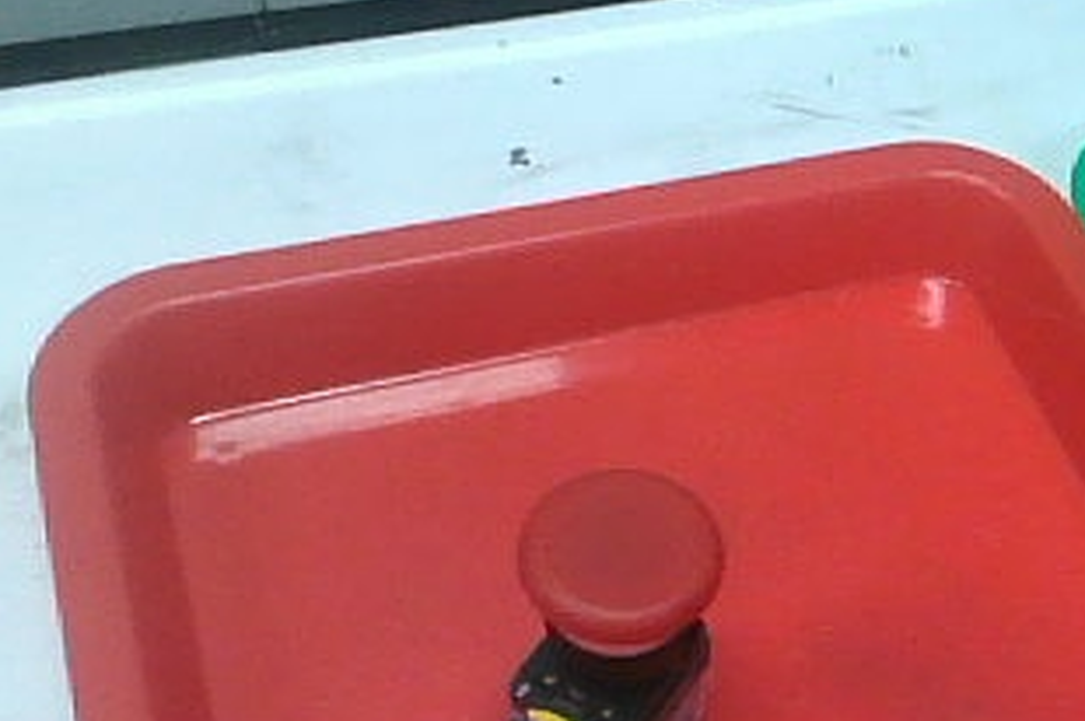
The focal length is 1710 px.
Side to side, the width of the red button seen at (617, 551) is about 38 millimetres.
